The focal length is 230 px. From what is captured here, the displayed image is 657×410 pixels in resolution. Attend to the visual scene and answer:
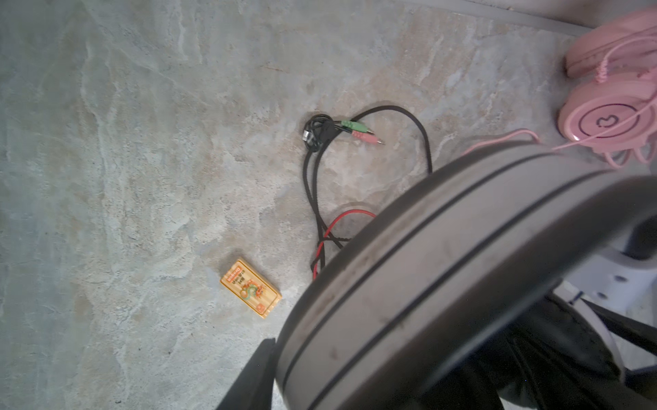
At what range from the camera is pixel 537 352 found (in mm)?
144

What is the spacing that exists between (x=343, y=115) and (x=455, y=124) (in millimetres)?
167

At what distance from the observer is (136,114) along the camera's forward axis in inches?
8.81

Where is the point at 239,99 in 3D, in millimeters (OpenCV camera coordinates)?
(-84, -119, 247)

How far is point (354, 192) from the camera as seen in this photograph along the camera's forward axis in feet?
0.92

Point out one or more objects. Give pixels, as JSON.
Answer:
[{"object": "striped cup", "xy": [444, 265]}]

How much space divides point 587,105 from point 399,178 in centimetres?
28.4

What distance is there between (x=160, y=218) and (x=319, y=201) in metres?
0.17

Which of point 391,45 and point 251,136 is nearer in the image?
point 251,136

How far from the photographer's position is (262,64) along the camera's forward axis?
253 millimetres

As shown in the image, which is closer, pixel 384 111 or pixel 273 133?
pixel 273 133

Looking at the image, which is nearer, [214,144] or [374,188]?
[214,144]

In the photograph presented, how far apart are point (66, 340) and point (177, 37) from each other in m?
0.29

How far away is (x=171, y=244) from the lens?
232 mm

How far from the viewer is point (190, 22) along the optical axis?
0.23 meters

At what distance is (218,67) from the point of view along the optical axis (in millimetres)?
242

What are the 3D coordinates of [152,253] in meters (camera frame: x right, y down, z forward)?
(-0.163, 0.033, 0.228)

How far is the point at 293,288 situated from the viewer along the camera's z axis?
26.3 cm
